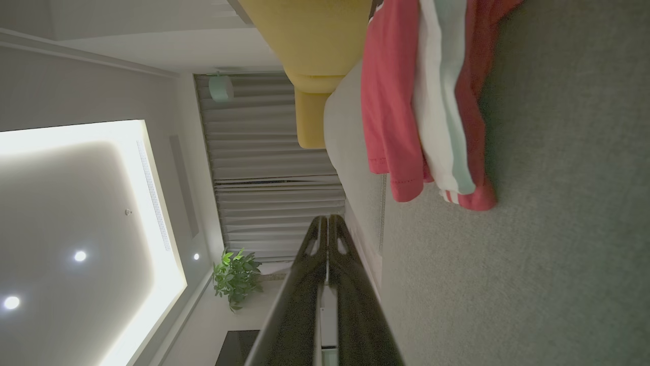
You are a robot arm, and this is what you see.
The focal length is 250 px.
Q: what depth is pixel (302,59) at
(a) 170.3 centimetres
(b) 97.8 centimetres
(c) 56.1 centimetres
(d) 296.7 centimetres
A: b
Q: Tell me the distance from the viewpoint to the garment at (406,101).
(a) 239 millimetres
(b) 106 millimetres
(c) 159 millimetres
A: c
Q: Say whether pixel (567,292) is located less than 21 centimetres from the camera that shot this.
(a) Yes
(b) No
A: a
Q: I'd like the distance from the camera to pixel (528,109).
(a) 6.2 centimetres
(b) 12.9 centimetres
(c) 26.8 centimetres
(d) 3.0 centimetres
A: b
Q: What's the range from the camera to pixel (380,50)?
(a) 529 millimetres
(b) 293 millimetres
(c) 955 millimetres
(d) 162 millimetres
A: d
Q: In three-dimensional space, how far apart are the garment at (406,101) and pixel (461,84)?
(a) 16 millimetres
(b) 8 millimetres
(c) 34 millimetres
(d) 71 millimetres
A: c
